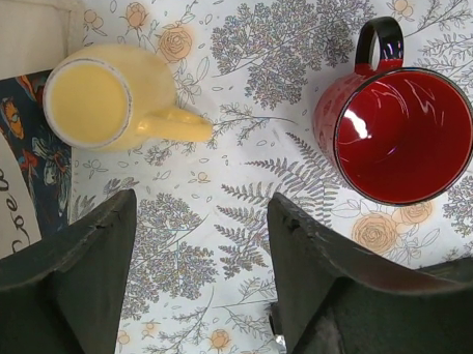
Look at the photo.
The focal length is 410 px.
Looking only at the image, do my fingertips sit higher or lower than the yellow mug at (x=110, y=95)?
lower
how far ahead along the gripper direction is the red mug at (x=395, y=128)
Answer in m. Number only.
0.136
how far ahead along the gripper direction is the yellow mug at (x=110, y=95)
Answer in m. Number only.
0.097
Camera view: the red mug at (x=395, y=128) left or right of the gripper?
right
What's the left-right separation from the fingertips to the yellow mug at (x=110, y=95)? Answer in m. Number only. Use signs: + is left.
0.055
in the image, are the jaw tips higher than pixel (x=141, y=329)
yes
